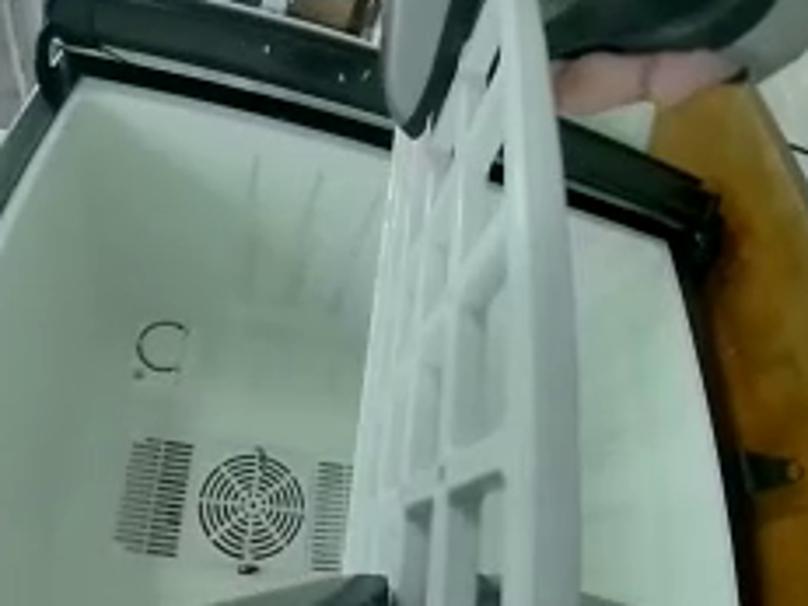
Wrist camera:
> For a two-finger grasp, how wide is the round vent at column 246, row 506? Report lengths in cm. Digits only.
8.4
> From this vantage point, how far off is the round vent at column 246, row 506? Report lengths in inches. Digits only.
15.7
